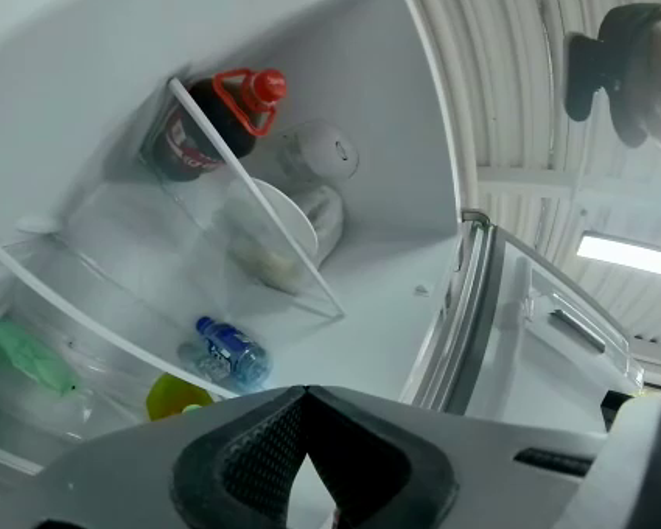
Quick one: depth of the surface at x=143, y=229? Tell me briefly. The surface at x=143, y=229 sits 362 mm from the camera.
Which has the larger distance to the camera, the surface at x=465, y=105 or the surface at x=136, y=381? Use a full sentence. Of the surface at x=465, y=105 and the surface at x=136, y=381, the more remote from the camera is the surface at x=465, y=105.
What is the distance between the camera and the surface at x=251, y=187? Use a full sentence. In this image, the depth of the surface at x=251, y=187 is roughly 235 mm.
distance camera the surface at x=294, y=195
Use a full sentence. The estimated depth of the surface at x=294, y=195 from the camera is 504 mm.
Report the depth value at the surface at x=507, y=339. Use a full sentence. The image puts the surface at x=507, y=339 at a depth of 291 mm.
How far is the surface at x=528, y=297 from me, looking through this camera? Use a full sentence. The surface at x=528, y=297 appears at a camera distance of 305 mm.
Next, the distance between the surface at x=143, y=229 and the surface at x=251, y=187. Use a full sentence. Measured in 3D, the distance from the surface at x=143, y=229 to the surface at x=251, y=187 is 294 mm.
